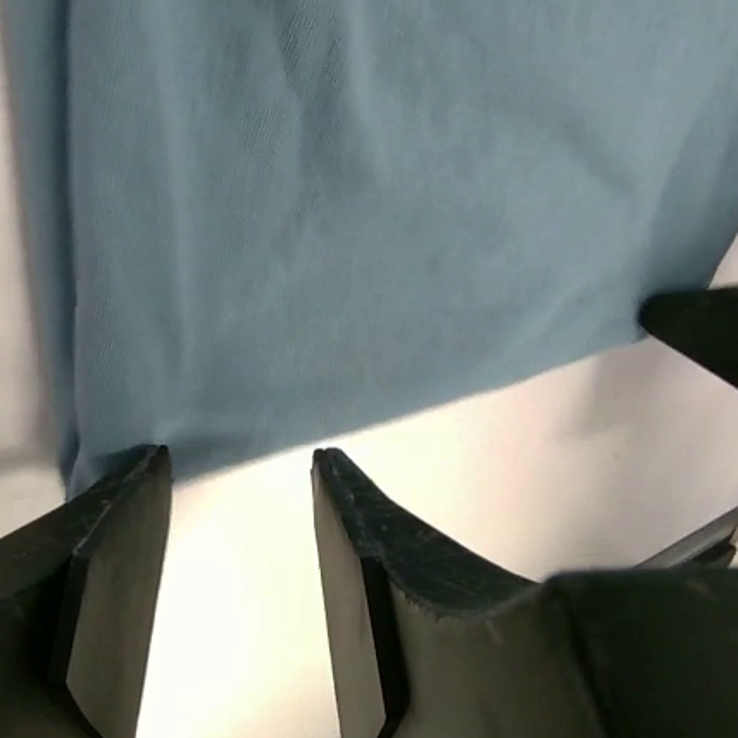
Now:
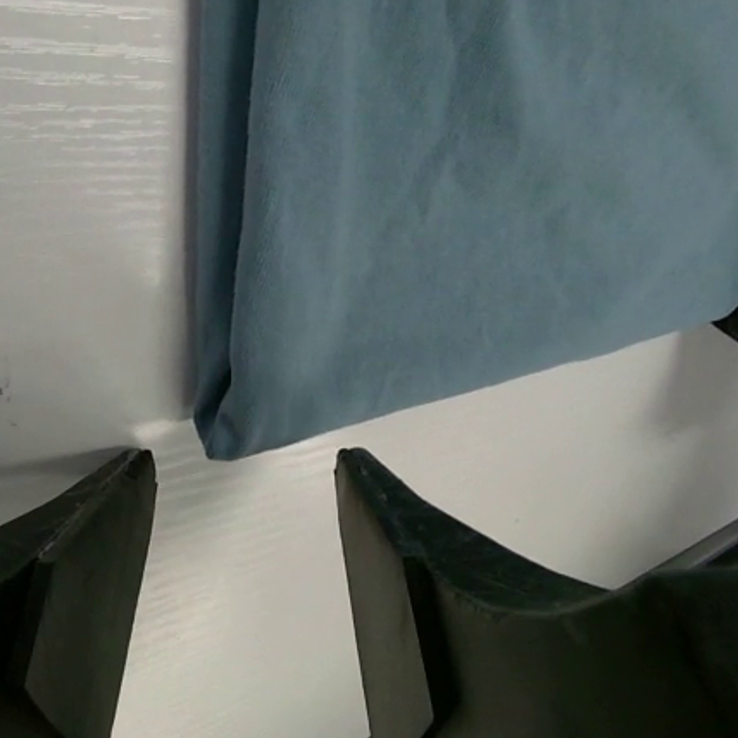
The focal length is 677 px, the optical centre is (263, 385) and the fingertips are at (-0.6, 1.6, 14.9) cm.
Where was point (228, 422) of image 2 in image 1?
[82, 475]
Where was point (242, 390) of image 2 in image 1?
[92, 446]
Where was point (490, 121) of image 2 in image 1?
[349, 172]
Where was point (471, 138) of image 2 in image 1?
[331, 189]
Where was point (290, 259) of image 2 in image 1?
[127, 320]
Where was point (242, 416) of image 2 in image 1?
[99, 466]
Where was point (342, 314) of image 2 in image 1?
[199, 367]
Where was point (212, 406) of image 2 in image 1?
[71, 458]
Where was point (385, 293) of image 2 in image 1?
[250, 343]
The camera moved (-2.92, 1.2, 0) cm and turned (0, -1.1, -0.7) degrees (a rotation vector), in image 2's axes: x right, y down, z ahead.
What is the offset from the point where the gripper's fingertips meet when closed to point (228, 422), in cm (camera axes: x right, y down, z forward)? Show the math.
Same point in image 1: (82, 475)
Lens distortion: small
Without the rotation = (82, 475) rotated by (0, 1.1, 0.7) degrees = (95, 472)
Parallax in x = 95 - 228 = -133 px
Pixels from centre = 95 - 263 = -168 px
Depth = (focal length × move right - pixels from centre × move ahead) / parallax = (677 × (-2.92) - (-168) × 0) / (-133) = (-1976.84 - 0) / (-133) = -1976.84 / (-133) = 14.9 cm
Right of the camera = (x - centre x) × depth / focal length = (228 - 263) × 14.9 / 677 = -0.8 cm
Down from the camera = (y - centre y) × depth / focal length = (422 - 385) × 14.9 / 677 = 0.8 cm
From the fingertips = (right, down, depth) - fingertips = (-0.8, 0.8, 14.9) - (-0.6, 1.6, 14.9) = (-0.2, -0.8, 0.0) cm
Between the fingers? maybe
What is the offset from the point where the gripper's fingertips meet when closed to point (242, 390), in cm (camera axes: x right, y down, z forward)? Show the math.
Same point in image 1: (92, 446)
Lens distortion: small
Without the rotation = (92, 446) rotated by (0, 1.1, 0.7) degrees = (105, 444)
Parallax in x = 105 - 242 = -137 px
Pixels from centre = 105 - 263 = -158 px
Depth = (focal length × move right - pixels from centre × move ahead) / parallax = (677 × (-2.92) - (-158) × 0) / (-137) = (-1976.84 - 0) / (-137) = -1976.84 / (-137) = 14.4 cm
Right of the camera = (x - centre x) × depth / focal length = (242 - 263) × 14.4 / 677 = -0.4 cm
Down from the camera = (y - centre y) × depth / focal length = (390 - 385) × 14.4 / 677 = 0.1 cm
From the fingertips = (right, down, depth) - fingertips = (-0.4, 0.1, 14.4) - (-0.6, 1.6, 14.9) = (0.2, -1.5, -0.5) cm
Between the fingers? maybe
